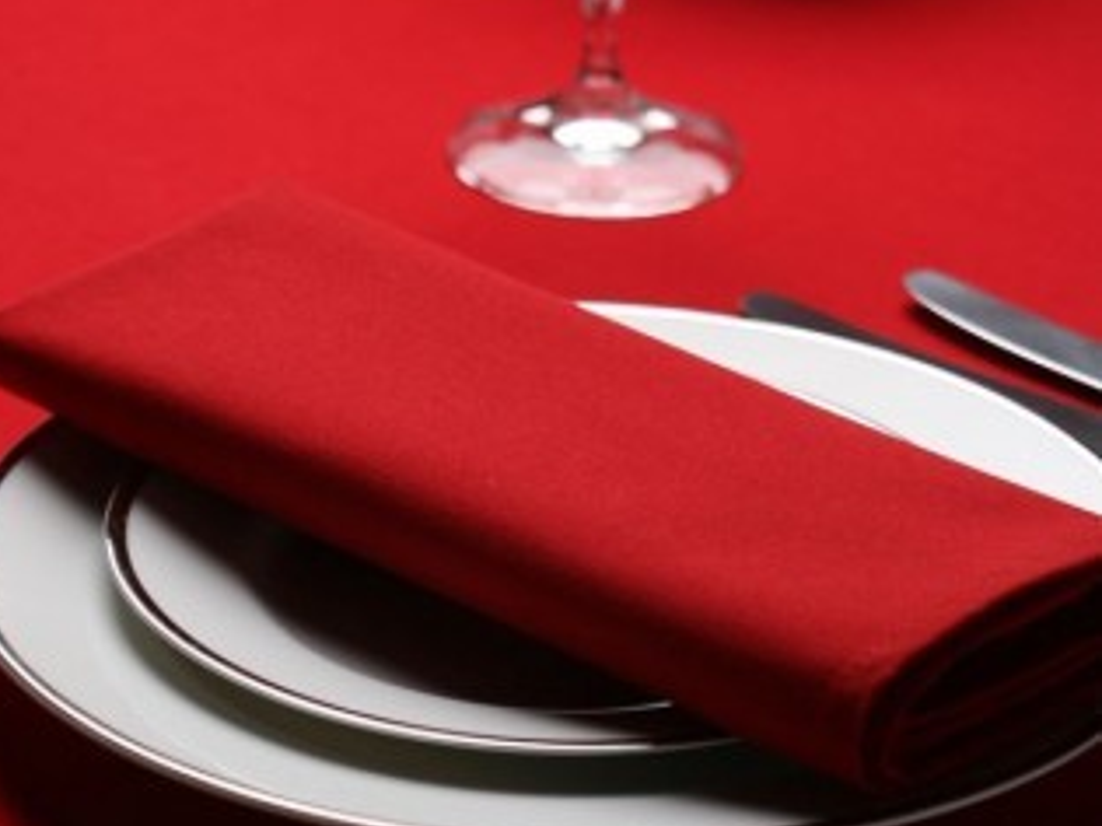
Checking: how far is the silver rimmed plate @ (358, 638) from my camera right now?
approx. 1.06 m
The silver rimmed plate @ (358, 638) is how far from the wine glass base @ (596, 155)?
approx. 0.38 m
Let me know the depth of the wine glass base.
approx. 1.42 m
